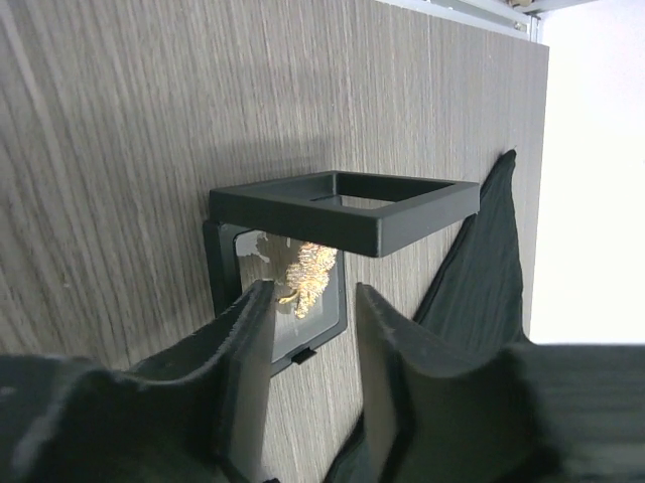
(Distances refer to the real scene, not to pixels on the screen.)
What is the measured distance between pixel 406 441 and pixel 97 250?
96 mm

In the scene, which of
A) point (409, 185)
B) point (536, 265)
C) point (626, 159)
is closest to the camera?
point (409, 185)

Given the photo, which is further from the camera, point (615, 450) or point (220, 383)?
point (220, 383)

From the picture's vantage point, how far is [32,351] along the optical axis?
10.3cm

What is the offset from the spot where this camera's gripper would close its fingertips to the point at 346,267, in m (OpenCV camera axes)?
(0.015, -0.006, 0.059)

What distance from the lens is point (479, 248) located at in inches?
13.95

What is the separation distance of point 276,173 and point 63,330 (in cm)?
9.2

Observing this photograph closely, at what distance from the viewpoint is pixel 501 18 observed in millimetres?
375

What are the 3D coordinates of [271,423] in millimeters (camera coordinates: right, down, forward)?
(-23, 81, 178)

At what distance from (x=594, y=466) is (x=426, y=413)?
0.028 m

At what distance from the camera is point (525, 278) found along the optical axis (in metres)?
0.537

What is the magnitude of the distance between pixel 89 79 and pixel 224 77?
4.5cm

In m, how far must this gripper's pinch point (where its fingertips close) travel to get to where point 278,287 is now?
0.019

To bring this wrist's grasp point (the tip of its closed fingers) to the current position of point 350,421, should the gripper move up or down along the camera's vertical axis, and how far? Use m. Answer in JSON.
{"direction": "down", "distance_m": 0.085}

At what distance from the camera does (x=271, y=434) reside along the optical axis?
0.179 m

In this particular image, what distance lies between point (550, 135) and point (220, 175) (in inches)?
21.10

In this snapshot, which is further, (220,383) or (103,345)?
(103,345)

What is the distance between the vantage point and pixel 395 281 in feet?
0.829

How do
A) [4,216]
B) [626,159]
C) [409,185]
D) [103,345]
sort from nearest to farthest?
[4,216] < [103,345] < [409,185] < [626,159]

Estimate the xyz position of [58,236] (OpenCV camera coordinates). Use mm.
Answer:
(-71, -2, 104)

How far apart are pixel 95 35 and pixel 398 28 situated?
16.7 cm

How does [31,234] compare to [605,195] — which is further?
[605,195]

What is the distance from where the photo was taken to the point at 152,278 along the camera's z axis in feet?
0.414

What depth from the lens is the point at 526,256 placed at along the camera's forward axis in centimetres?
52.6

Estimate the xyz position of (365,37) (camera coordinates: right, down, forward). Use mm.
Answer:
(21, -104, 198)

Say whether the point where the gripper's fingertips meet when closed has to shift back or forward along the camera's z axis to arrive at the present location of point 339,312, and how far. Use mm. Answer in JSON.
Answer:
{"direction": "forward", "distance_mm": 44}

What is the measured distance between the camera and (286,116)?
0.162m
